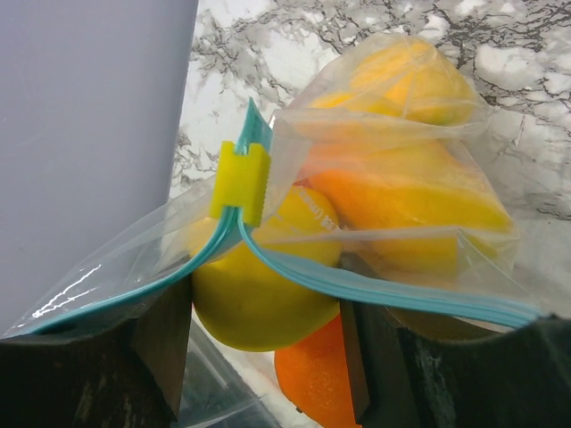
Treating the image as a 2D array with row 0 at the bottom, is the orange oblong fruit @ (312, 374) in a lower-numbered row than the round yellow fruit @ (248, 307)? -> Yes.
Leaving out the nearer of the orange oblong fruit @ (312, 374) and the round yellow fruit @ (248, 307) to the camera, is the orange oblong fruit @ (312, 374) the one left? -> Yes.
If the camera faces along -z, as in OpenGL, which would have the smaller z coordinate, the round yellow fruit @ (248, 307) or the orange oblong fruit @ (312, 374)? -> The orange oblong fruit.
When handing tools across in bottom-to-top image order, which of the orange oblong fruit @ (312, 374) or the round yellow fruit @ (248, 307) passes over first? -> The orange oblong fruit.
